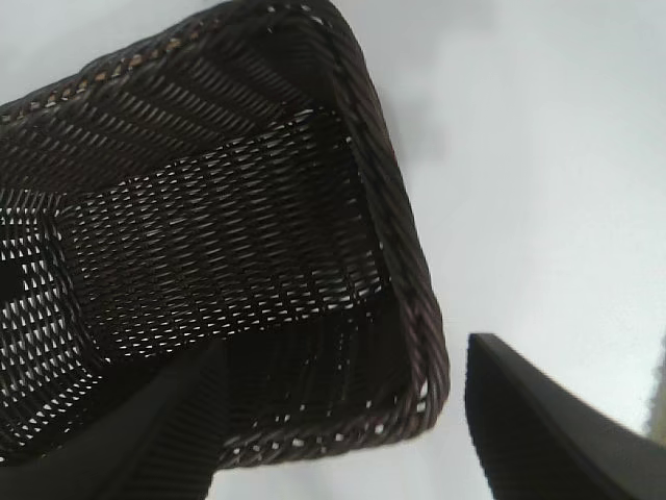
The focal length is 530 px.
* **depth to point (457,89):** 13.9 in
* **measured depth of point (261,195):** 14.7 in
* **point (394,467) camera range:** 14.9 in
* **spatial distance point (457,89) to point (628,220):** 5.3 in
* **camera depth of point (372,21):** 14.2 in
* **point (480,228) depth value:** 14.0 in
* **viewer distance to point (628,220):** 13.0 in
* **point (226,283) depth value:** 14.9 in
